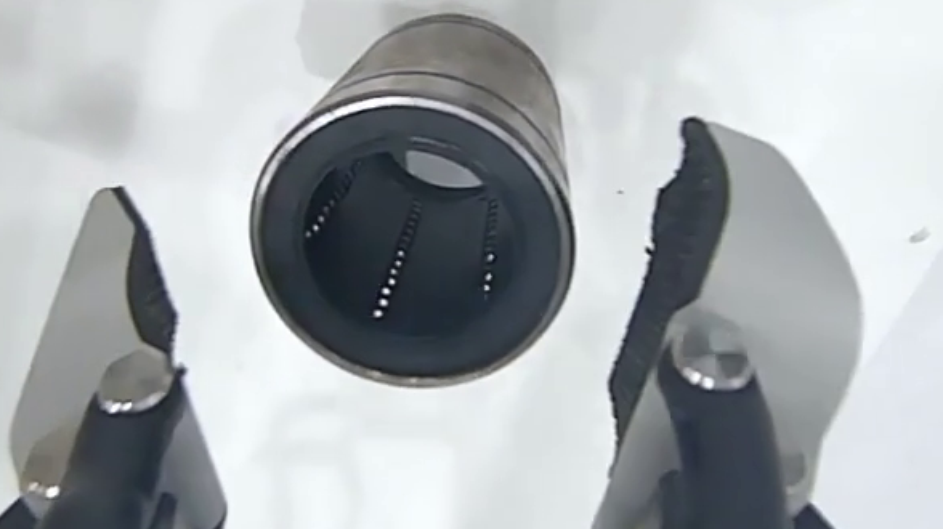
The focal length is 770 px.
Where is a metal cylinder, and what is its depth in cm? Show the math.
Pixel: (446, 292)
Opposite edges: (252, 219), (567, 185)
Size in the image = √((567 - 252)² + (219 - 185)²) = 317 px
True size ≈ 4.8 cm
Depth = focal length · true size / size in the image = 770 · 4.8 / 317 = 11.7 cm
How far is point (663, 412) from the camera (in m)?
0.083
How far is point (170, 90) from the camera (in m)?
0.189
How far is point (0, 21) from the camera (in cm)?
18.8
